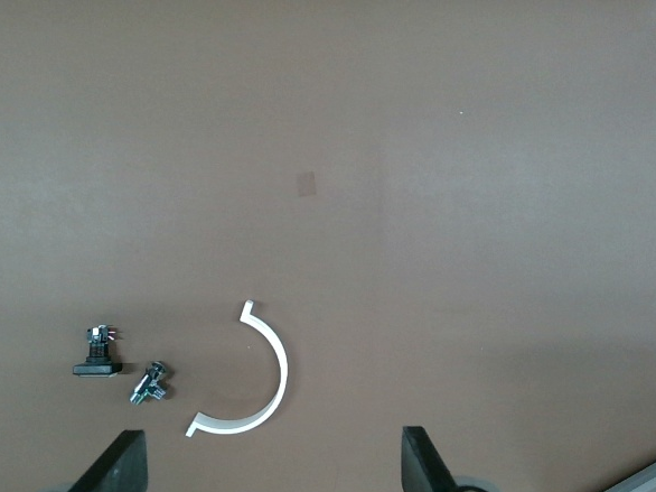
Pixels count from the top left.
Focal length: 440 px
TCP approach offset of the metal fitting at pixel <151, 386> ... 389 millimeters
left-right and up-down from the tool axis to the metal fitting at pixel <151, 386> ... left by 188 millimeters and down by 118 millimeters
